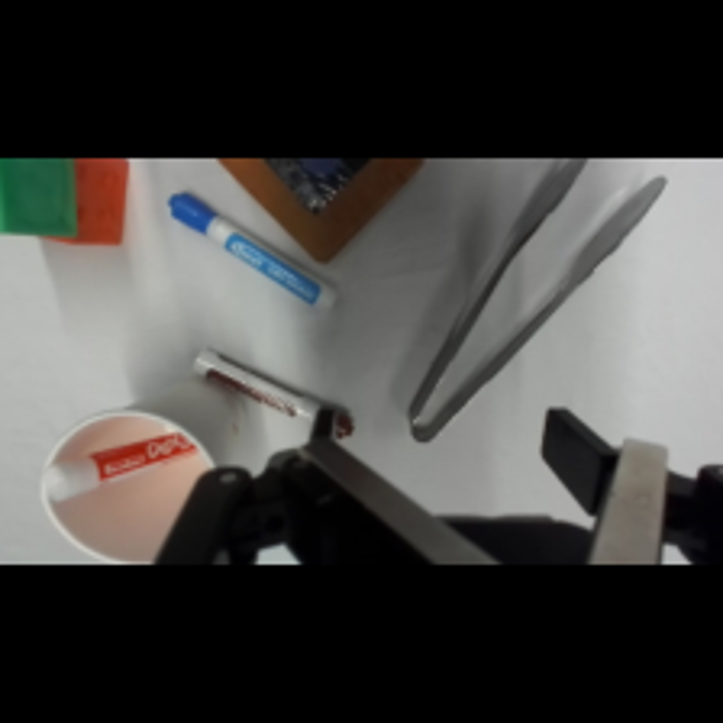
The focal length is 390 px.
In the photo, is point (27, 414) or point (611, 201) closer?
point (611, 201)

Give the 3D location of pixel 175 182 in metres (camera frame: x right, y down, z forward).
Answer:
(-0.124, -0.122, 0.258)

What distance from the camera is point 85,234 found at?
235mm

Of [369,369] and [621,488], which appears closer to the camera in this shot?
[621,488]

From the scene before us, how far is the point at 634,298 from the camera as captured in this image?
288 millimetres

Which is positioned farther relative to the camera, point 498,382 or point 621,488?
point 498,382

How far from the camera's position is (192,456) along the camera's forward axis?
0.269 meters

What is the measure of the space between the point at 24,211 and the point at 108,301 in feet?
0.308

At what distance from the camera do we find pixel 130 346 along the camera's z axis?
0.932 feet

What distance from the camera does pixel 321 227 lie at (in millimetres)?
234

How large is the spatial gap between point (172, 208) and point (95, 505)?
0.186 meters

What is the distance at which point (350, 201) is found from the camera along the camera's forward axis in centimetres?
23.1

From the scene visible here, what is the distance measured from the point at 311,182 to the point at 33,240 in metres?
0.198

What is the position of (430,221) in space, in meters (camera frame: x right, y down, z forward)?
(0.047, -0.101, 0.270)

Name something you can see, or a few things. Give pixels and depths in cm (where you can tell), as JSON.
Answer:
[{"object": "short dark brown stick", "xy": [266, 392], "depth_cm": 28.2}, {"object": "brown block", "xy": [324, 198], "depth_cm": 23.0}, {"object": "small white cup", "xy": [117, 485]}, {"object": "blue-and-white marker", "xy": [253, 263], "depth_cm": 25.9}]

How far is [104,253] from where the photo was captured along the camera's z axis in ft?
0.879

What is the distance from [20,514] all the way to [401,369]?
32.7 centimetres

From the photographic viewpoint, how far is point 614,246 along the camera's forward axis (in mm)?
272
